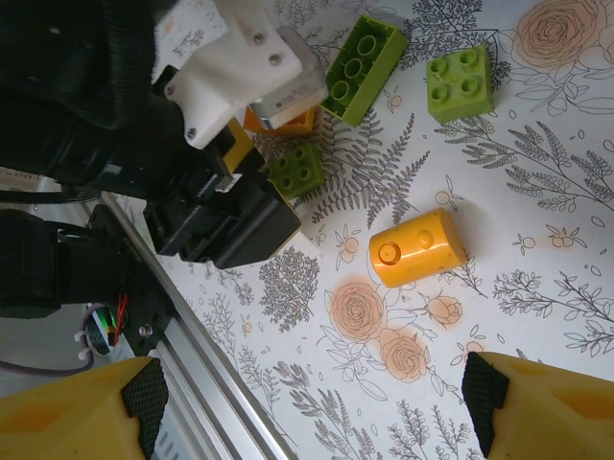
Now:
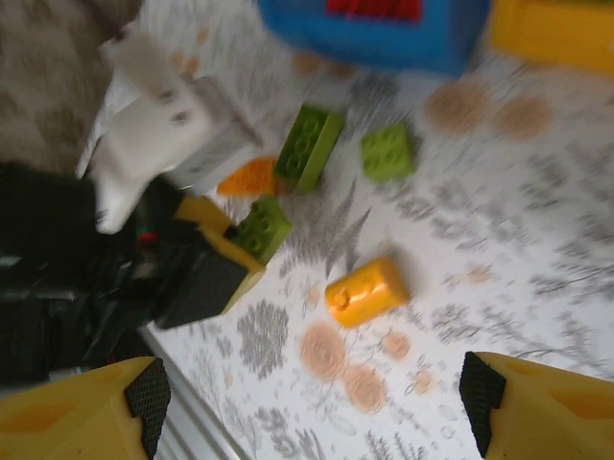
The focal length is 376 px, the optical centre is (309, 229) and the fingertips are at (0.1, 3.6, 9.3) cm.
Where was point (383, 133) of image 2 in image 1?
[460, 57]
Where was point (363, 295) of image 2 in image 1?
[417, 252]
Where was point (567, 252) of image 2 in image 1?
out of view
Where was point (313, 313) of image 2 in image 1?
[348, 267]
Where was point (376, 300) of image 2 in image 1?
[433, 258]
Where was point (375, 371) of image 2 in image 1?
[417, 336]
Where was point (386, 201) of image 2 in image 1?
[450, 144]
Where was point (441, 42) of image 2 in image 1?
out of view
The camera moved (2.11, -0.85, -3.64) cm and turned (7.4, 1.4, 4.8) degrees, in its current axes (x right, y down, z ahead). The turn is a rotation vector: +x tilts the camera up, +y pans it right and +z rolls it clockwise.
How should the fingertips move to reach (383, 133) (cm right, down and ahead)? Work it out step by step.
Match in image 1: (460, 57)
Lens distortion: small
Corrected for the turn = (460, 57) rotated by (-7.4, -1.4, -4.8) degrees = (430, 103)
Parallax in x = 430 - 383 = 47 px
Pixels from centre = 430 - 309 = 121 px
Depth = (focal length * move right - pixels from centre * move ahead) / parallax = (376 * 2.11 - 121 * (-3.64)) / 47 = (793.36 - (-440.44)) / 47 = 1233.8 / 47 = 26.3 cm
Right of the camera = (x - centre x) * depth / focal length = (383 - 309) * 26.3 / 376 = 5.2 cm
Down from the camera = (y - centre y) * depth / focal length = (133 - 229) * 26.3 / 376 = -6.7 cm
From the fingertips = (right, down, depth) - fingertips = (5.2, -6.7, 26.3) - (0.1, 3.6, 9.3) = (5.1, -10.3, 17.0) cm
Would closing now pinch that exact spot? no
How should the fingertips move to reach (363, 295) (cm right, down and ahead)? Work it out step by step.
Match in image 1: (417, 252)
Lens distortion: small
Corrected for the turn = (417, 252) rotated by (-7.4, -1.4, -4.8) degrees = (412, 292)
Parallax in x = 412 - 363 = 49 px
Pixels from centre = 412 - 309 = 103 px
Depth = (focal length * move right - pixels from centre * move ahead) / parallax = (376 * 2.11 - 103 * (-3.64)) / 49 = (793.36 - (-374.92)) / 49 = 1168.28 / 49 = 23.8 cm
Right of the camera = (x - centre x) * depth / focal length = (363 - 309) * 23.8 / 376 = 3.4 cm
Down from the camera = (y - centre y) * depth / focal length = (295 - 229) * 23.8 / 376 = 4.2 cm
From the fingertips = (right, down, depth) - fingertips = (3.4, 4.2, 23.8) - (0.1, 3.6, 9.3) = (3.3, 0.6, 14.5) cm
Would closing now pinch that exact spot? no
